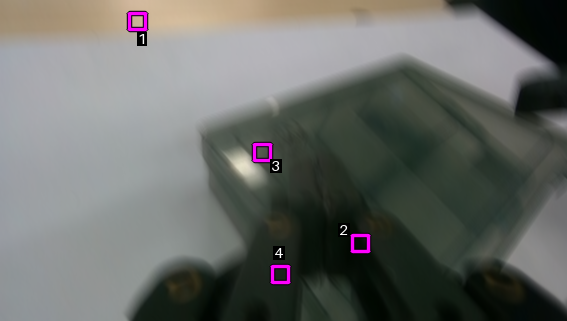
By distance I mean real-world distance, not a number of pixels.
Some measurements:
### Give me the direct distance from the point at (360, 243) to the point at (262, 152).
0.104 meters

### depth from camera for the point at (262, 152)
0.165 meters

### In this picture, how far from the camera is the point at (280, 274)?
0.056 meters

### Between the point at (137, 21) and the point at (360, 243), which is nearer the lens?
the point at (360, 243)

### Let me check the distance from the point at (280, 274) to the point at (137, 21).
0.329 meters

